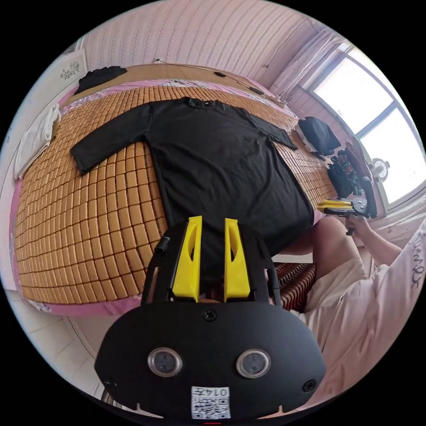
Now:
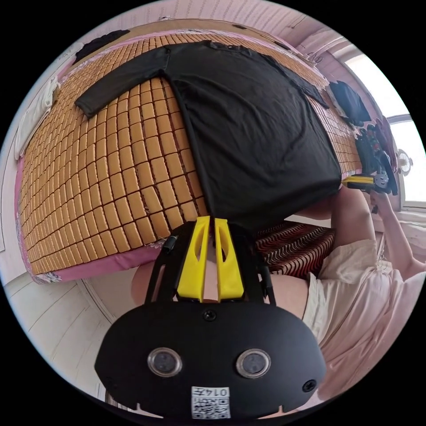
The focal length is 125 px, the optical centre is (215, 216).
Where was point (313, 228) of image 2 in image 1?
[294, 266]
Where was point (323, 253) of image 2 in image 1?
[305, 289]
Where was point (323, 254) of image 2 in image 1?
[305, 290]
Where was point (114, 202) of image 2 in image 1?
[103, 258]
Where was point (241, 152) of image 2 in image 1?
[208, 216]
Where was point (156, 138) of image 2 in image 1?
[138, 206]
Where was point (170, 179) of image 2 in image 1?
[149, 243]
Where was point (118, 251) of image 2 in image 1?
[106, 299]
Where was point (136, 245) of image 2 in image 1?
[122, 295]
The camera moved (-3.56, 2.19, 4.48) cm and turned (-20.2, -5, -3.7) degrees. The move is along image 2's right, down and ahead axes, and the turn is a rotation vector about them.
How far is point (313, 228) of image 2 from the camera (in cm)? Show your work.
In image 1: (294, 266)
Lens distortion: too large to triangulate
Depth ≈ 41.3 cm
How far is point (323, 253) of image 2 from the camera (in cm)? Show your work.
In image 1: (305, 289)
Lens distortion: too large to triangulate
Depth ≈ 30.2 cm
